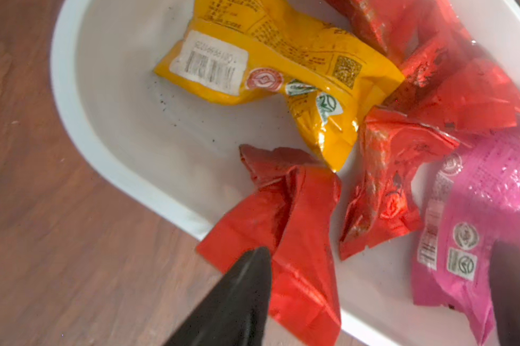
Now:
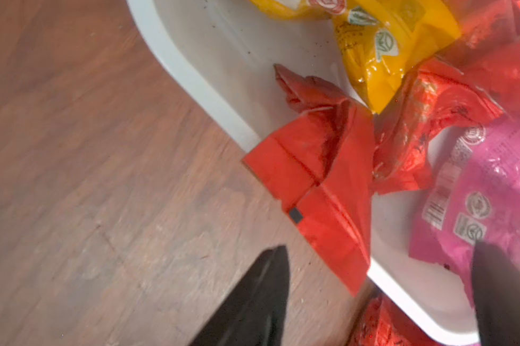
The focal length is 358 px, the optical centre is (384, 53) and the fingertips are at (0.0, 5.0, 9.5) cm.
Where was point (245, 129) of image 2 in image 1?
[198, 220]
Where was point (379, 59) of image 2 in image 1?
[326, 121]
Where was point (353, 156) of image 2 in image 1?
[306, 220]
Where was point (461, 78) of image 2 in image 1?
[407, 119]
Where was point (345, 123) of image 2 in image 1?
[295, 190]
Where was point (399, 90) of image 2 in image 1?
[357, 142]
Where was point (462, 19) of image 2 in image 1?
[405, 62]
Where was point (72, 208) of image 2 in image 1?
[63, 333]
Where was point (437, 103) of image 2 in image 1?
[393, 147]
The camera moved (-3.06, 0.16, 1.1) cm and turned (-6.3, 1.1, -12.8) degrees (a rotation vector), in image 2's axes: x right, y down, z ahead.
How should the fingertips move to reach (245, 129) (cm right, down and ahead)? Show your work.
Same point in image 1: (198, 220)
Lens distortion: small
Without the rotation = (198, 220) rotated by (6.3, -1.1, 12.8) degrees = (169, 132)
Parallax in x = 169 − 245 = -76 px
Pixels from centre = 169 − 384 = -215 px
Depth = (focal length × move right − pixels from centre × move ahead) / parallax = (358 × (-3.06) − (-215) × 1.1) / (-76) = (-1095.48 − (-236.5)) / (-76) = -858.98 / (-76) = 11.3 cm
Right of the camera ≈ -4.4 cm
Down from the camera ≈ 2.2 cm
Offset = (right, down, depth) − fingertips = (-4.4, 2.2, 11.3) − (0.0, 5.0, 9.5) = (-4.4, -2.8, 1.8) cm
Between the fingers? no
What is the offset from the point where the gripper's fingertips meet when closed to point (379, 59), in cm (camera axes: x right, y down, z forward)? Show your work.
Same point in image 1: (326, 121)
Lens distortion: small
Without the rotation = (326, 121) rotated by (6.3, -1.1, 12.8) degrees = (311, 66)
Parallax in x = 311 − 379 = -68 px
Pixels from centre = 311 − 384 = -73 px
Depth = (focal length × move right − pixels from centre × move ahead) / parallax = (358 × (-3.06) − (-73) × 1.1) / (-68) = (-1095.48 − (-80.3)) / (-68) = -1015.18 / (-68) = 14.9 cm
Right of the camera = (x − centre x) × depth / focal length = (379 − 384) × 14.9 / 358 = -0.2 cm
Down from the camera = (y − centre y) × depth / focal length = (59 − 53) × 14.9 / 358 = 0.2 cm
Offset = (right, down, depth) − fingertips = (-0.2, 0.2, 14.9) − (0.0, 5.0, 9.5) = (-0.2, -4.8, 5.4) cm
Between the fingers? no
